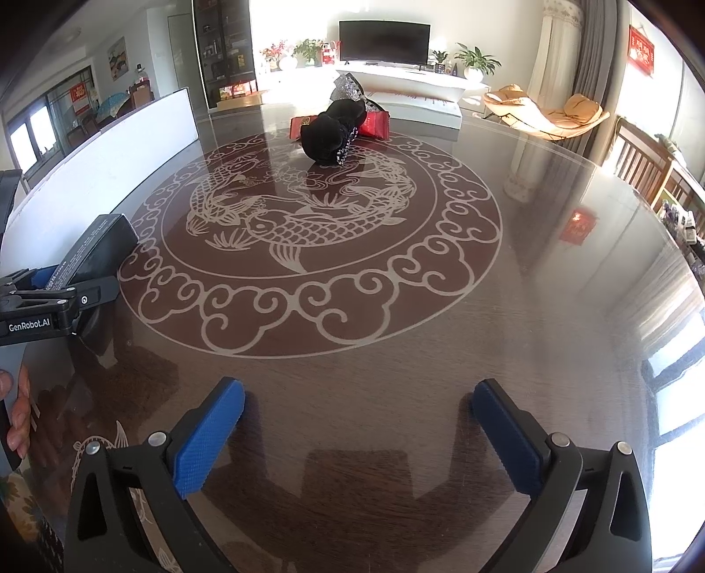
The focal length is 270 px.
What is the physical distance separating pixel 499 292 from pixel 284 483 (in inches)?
5.96

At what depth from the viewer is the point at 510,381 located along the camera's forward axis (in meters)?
0.115

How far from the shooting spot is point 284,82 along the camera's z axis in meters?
2.068

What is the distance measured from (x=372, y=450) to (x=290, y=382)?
4.7cm

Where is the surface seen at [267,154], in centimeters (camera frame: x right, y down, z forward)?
(-10.1, -16.8, 26.2)

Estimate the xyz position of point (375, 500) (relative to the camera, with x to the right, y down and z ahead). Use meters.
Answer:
(0.007, 0.078, 0.087)

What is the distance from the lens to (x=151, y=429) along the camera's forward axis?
97mm

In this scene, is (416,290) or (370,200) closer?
(416,290)

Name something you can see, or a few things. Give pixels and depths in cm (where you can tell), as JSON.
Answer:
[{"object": "black pouch", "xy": [333, 132], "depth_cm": 20.9}, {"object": "fish medallion", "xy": [309, 229], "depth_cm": 17.8}, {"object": "black box", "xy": [102, 247]}]

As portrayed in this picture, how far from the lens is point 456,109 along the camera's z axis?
1.090 ft

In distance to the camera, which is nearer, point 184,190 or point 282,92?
point 184,190

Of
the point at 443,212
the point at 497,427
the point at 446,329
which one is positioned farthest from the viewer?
the point at 443,212

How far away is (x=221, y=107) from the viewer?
2193 millimetres

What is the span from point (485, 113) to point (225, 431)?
109.57 inches

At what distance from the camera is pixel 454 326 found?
0.134m

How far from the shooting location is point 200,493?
0.271ft

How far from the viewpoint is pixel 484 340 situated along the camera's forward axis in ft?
0.422

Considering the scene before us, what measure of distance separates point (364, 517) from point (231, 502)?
0.056 meters
